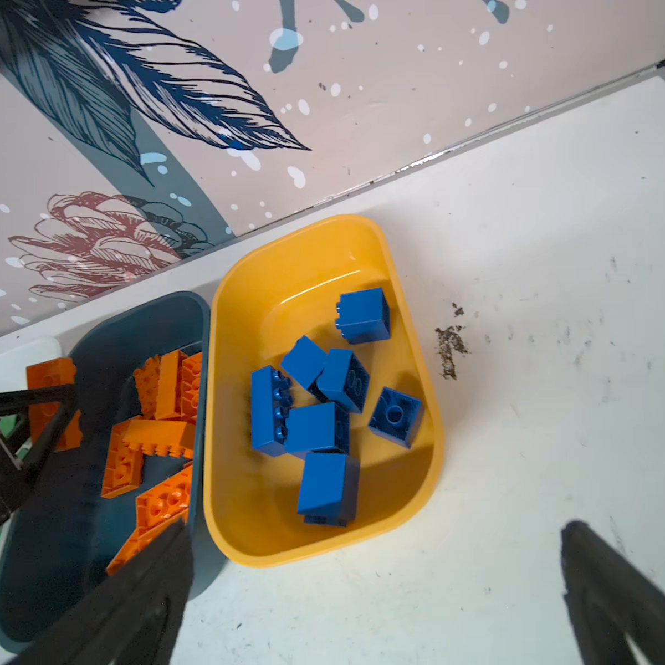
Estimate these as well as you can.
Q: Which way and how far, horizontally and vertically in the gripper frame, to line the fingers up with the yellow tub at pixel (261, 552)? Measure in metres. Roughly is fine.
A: left 0.07 m, then down 0.13 m
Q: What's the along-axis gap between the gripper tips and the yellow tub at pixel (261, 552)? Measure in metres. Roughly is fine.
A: 0.08 m
